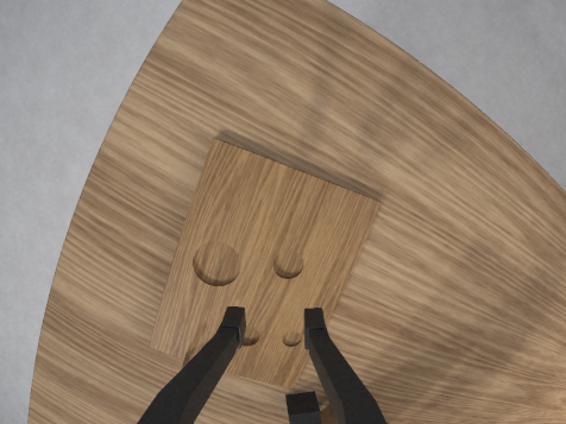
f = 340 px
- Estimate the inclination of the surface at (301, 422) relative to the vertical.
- about 90°
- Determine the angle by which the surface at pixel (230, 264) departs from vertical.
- about 90°
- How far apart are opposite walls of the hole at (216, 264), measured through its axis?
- about 3.8 centimeters
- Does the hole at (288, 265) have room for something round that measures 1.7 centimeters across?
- yes
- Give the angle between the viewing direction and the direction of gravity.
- about 14°
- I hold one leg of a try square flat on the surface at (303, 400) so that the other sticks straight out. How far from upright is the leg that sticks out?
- about 90°
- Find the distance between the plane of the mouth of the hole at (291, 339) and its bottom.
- about 0.3 centimeters
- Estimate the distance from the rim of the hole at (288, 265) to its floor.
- about 0.5 centimeters
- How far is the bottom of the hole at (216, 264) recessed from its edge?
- about 0.4 centimeters
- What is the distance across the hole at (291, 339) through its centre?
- about 1.7 centimeters
